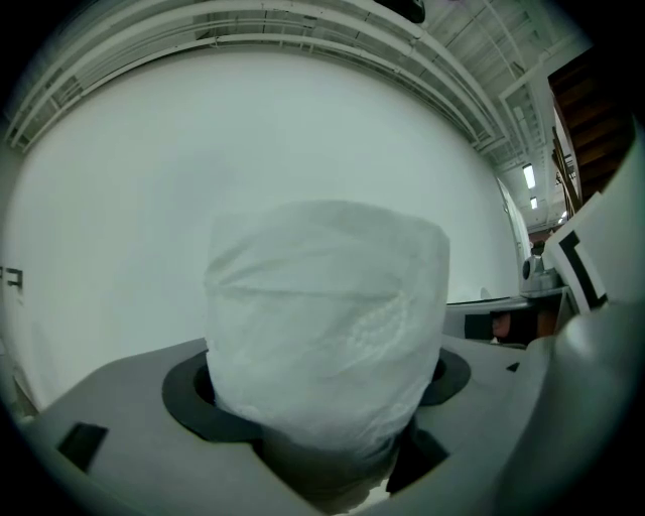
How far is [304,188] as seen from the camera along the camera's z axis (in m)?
0.371

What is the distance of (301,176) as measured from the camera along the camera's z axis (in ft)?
1.227

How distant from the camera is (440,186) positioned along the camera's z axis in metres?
0.568

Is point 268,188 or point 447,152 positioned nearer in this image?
point 268,188

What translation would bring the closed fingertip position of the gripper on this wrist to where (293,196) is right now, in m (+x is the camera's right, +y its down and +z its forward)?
(-0.081, -0.201, 0.249)

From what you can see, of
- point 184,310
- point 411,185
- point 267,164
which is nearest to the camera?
point 184,310

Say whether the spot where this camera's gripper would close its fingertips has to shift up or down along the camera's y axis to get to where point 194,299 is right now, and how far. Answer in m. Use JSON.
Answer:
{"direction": "down", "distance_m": 0.040}

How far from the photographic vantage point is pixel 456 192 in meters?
0.604

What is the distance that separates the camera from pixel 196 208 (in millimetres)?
288

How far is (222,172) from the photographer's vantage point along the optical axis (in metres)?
0.318

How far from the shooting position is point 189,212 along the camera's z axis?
283 millimetres

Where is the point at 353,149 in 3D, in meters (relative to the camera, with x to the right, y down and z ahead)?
(0.100, -0.356, 0.447)

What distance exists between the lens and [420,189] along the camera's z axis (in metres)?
0.515

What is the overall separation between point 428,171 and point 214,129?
0.846 metres

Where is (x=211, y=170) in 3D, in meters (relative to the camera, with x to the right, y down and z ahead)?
(-0.288, -0.219, 0.310)

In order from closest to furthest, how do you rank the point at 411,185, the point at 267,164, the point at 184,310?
the point at 184,310 < the point at 267,164 < the point at 411,185

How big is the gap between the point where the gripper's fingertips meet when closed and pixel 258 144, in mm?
483

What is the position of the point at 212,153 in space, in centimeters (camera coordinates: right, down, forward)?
(-30.5, -28.1, 31.8)

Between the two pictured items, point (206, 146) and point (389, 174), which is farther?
point (389, 174)

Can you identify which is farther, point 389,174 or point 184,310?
point 389,174

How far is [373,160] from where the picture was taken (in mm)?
464

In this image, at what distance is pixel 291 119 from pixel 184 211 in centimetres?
43.9

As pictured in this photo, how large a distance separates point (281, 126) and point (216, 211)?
0.342m

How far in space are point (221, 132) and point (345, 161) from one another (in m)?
0.397

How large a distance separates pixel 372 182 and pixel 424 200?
0.820ft

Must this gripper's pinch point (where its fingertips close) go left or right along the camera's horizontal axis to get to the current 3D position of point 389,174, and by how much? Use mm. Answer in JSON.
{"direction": "right", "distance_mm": 224}

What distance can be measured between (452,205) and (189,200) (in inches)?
38.49
